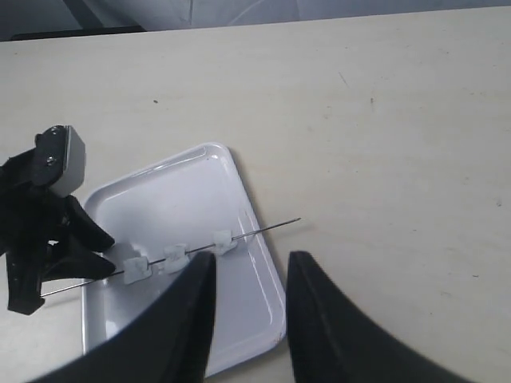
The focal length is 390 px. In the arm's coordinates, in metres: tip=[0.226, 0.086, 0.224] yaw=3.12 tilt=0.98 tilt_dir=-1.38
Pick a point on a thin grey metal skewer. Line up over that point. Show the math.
Thin grey metal skewer: at (283, 223)
Where the gripper would land: (337, 381)
Gap right in the picture ≈ -0.040 m
Gap up in the picture ≈ 0.148 m
Picture right, in the arm's axes = (cos(yaw), sin(yaw)) = (cos(3.12), sin(3.12)) = (-1.000, 0.022)
Picture up, in the arm's axes = (-sin(yaw), cos(yaw)) = (-0.022, -1.000)
Move = gap right * picture right + gap up * picture up = -0.040 * (-1.000, 0.022) + 0.148 * (-0.022, -1.000) = (0.037, -0.149) m
Goal = tip + move = (0.226, 0.086) + (0.037, -0.149) = (0.263, -0.063) m
Length of the move = sqrt(0.037^2 + (-0.149)^2) = 0.154 m
Lined up already (within 0.02 m)? 0.154 >= 0.02, so no
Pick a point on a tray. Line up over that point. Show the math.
Tray: at (187, 197)
Where the gripper would land: (337, 381)
Gap right in the picture ≈ -0.155 m
Gap up in the picture ≈ 0.198 m
Picture right, in the arm's axes = (cos(yaw), sin(yaw)) = (cos(3.12), sin(3.12)) = (-1.000, 0.022)
Picture up, in the arm's axes = (-sin(yaw), cos(yaw)) = (-0.022, -1.000)
Move = gap right * picture right + gap up * picture up = -0.155 * (-1.000, 0.022) + 0.198 * (-0.022, -1.000) = (0.151, -0.201) m
Goal = tip + move = (0.226, 0.086) + (0.151, -0.201) = (0.377, -0.115) m
Length of the move = sqrt(0.151^2 + (-0.201)^2) = 0.251 m
Lined up already (within 0.02 m)? 0.251 >= 0.02, so no
